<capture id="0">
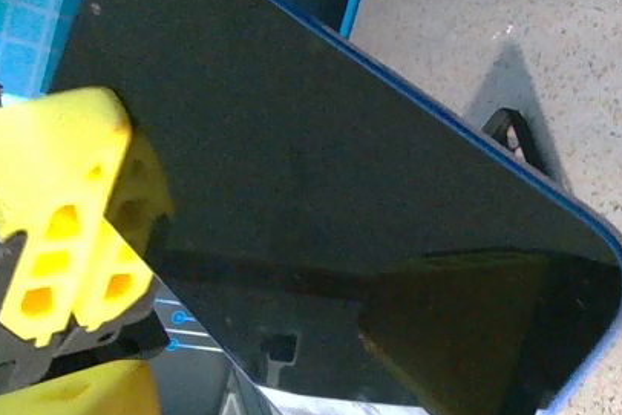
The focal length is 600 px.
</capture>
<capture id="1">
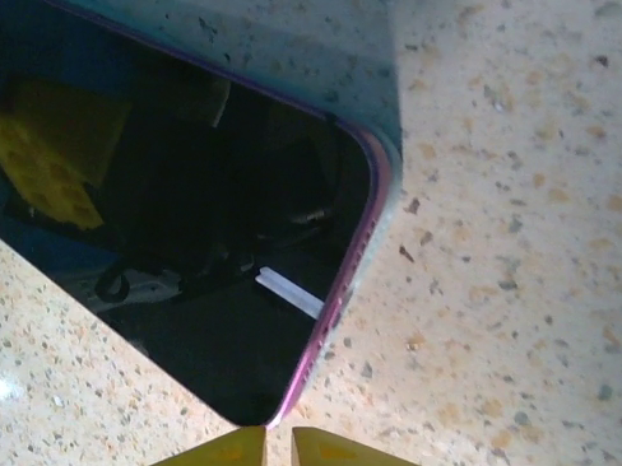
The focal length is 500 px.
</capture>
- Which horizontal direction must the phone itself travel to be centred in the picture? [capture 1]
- right
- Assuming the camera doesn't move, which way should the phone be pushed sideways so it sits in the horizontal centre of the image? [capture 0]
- left
